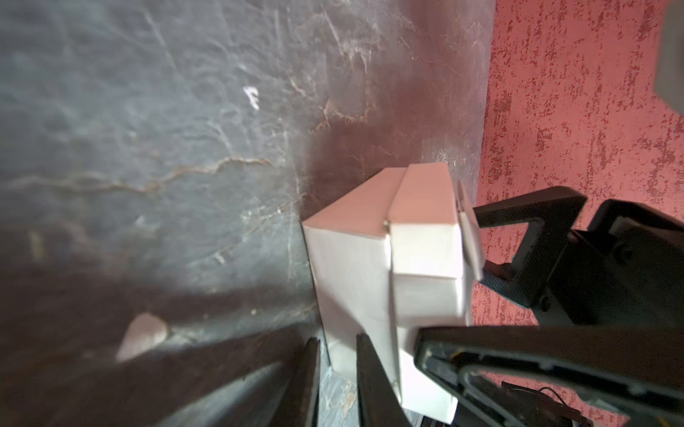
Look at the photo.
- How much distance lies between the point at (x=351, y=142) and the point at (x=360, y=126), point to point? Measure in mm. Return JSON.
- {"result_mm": 11}
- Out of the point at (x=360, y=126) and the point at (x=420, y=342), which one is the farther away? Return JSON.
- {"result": "point at (x=360, y=126)"}
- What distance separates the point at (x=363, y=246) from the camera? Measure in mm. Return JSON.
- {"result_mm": 76}
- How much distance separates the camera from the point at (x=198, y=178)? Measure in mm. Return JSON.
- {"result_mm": 57}
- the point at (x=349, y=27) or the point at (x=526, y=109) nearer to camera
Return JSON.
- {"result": "point at (x=349, y=27)"}
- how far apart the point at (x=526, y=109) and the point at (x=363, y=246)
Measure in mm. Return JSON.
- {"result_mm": 607}
